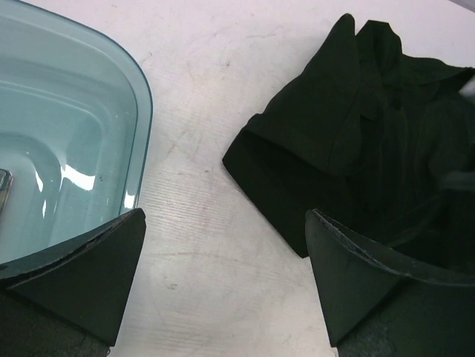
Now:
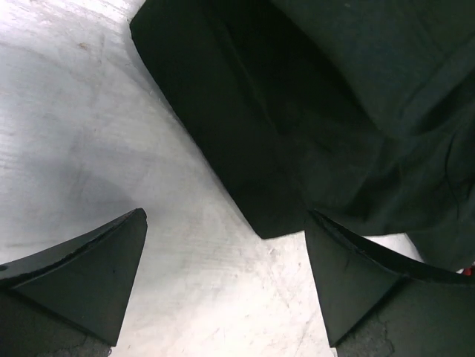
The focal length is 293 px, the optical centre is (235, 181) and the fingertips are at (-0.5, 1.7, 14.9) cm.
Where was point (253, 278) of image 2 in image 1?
[305, 292]
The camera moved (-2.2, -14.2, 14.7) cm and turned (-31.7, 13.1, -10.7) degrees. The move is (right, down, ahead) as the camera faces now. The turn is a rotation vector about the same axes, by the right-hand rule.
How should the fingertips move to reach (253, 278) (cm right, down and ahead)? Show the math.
Same point in image 1: (305, 292)
Lens distortion: small
Corrected for the turn = (305, 292) rotated by (31.7, -13.1, 10.7) degrees = (228, 128)
Parallax in y = 128 − 278 = -150 px
Pixels from centre = 128 − 181 = -53 px
Depth = (focal length × move down − pixels from centre × move ahead) / parallax = (293 × (-14.2) − (-53) × 14.7) / (-150) = (-4160.6 − (-779.1)) / (-150) = -3381.5 / (-150) = 22.5 cm
Right of the camera = (x − centre x) × depth / focal length = (253 − 235) × 22.5 / 293 = 1.4 cm
Down from the camera = (y − centre y) × depth / focal length = (278 − 181) × 22.5 / 293 = 7.4 cm
From the fingertips = (right, down, depth) − fingertips = (1.4, 7.4, 22.5) − (-0.5, 1.7, 14.9) = (1.9, 5.7, 7.6) cm
If I closed now, would that point be between the fingertips? no
